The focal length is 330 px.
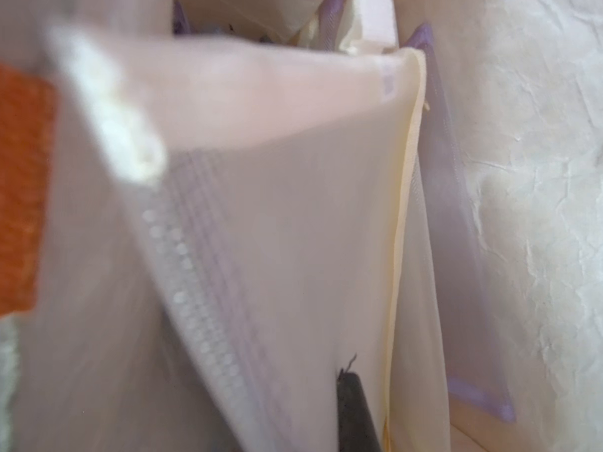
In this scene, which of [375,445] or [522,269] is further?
[522,269]

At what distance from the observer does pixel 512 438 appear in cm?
18.2

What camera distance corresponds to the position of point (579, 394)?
149 millimetres

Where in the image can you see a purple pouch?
[456, 234]

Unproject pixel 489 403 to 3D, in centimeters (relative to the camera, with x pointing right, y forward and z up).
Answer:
(11.2, 19.3, -9.8)

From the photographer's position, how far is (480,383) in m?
0.20

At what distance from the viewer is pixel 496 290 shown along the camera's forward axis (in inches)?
7.35

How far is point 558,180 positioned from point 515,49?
0.07 metres

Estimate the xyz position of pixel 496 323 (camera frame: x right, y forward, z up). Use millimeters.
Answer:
(114, 188, -53)

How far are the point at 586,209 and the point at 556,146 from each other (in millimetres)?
32

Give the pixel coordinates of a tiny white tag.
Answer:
(372,9)

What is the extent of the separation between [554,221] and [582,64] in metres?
0.07

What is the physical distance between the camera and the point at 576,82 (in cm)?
13.2

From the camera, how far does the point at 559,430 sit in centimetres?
15.7

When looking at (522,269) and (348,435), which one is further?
(522,269)

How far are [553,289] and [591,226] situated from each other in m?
0.03

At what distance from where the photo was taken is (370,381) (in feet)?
0.38

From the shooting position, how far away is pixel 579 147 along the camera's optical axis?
0.15 meters

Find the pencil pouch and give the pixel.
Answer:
(286,202)
